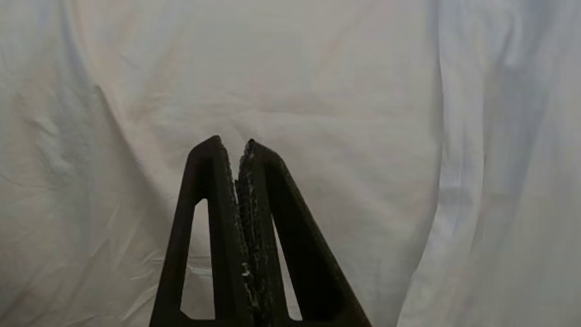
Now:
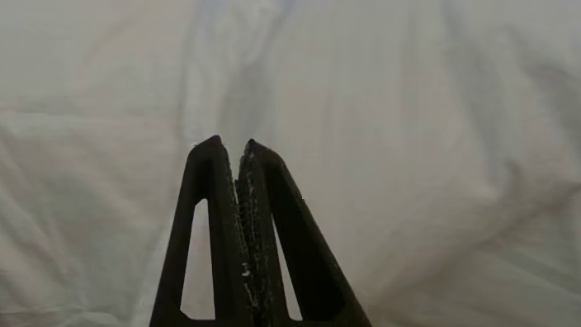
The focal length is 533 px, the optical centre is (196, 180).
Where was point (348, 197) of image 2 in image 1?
out of view
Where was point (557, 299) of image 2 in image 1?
out of view
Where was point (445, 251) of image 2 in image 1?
out of view
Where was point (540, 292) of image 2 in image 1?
out of view
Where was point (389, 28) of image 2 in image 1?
out of view
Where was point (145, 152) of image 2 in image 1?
[402, 153]
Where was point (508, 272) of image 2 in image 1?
out of view
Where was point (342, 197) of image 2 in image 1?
out of view
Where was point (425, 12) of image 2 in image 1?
out of view
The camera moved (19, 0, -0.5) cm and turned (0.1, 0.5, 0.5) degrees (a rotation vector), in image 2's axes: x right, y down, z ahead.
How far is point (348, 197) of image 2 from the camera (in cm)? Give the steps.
Same point in image 1: out of view, so can't triangulate
Depth by eye ≈ 35.2 cm
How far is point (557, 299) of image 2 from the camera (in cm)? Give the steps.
Same point in image 1: out of view, so can't triangulate
Depth by eye ≈ 43.9 cm
